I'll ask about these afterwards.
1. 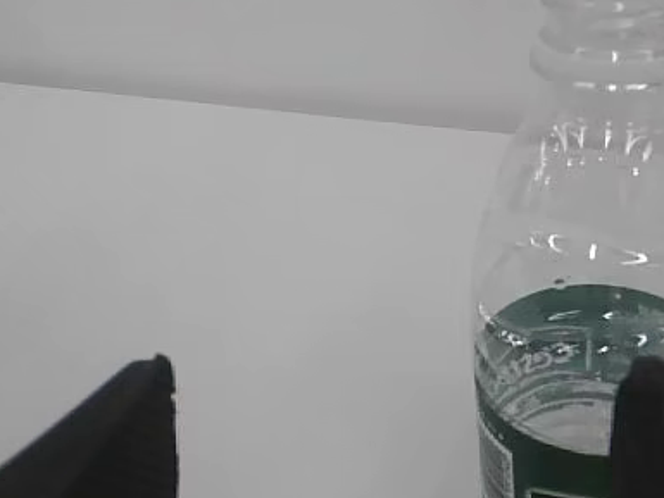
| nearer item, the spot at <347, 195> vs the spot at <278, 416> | The spot at <278, 416> |
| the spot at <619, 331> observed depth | 17.5 cm |
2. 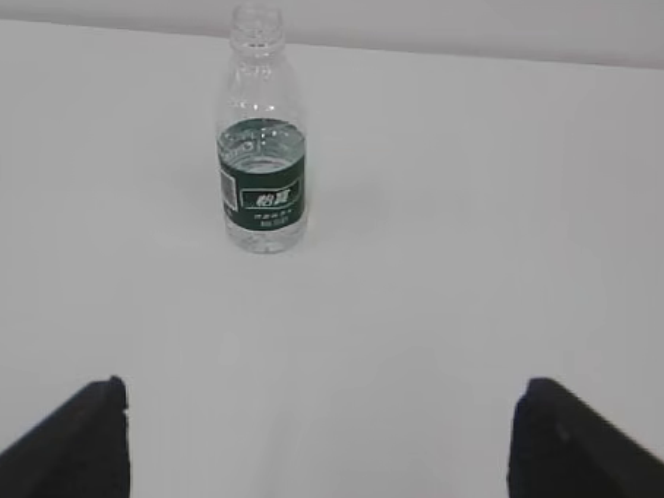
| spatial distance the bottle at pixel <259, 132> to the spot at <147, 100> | 23.2 cm |
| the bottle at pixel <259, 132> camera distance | 45.5 cm |
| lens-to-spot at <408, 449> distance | 42.1 cm |
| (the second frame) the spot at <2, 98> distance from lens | 63.6 cm |
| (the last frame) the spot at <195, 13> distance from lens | 73.8 cm |
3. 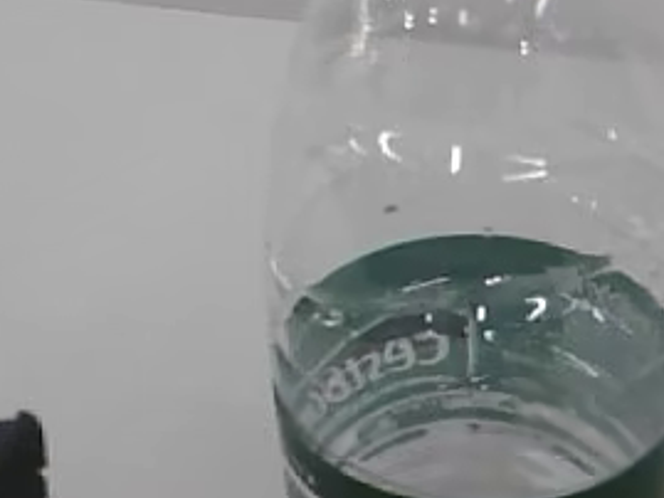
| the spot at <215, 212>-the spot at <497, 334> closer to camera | The spot at <497, 334> |
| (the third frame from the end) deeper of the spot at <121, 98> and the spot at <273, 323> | The spot at <121, 98> |
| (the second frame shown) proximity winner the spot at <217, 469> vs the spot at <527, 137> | The spot at <217, 469> |
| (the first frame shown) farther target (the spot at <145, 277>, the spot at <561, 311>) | The spot at <145, 277> |
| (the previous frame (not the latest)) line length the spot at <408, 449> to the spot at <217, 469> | 11.1 cm |
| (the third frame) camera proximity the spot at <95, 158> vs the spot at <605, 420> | The spot at <605, 420> |
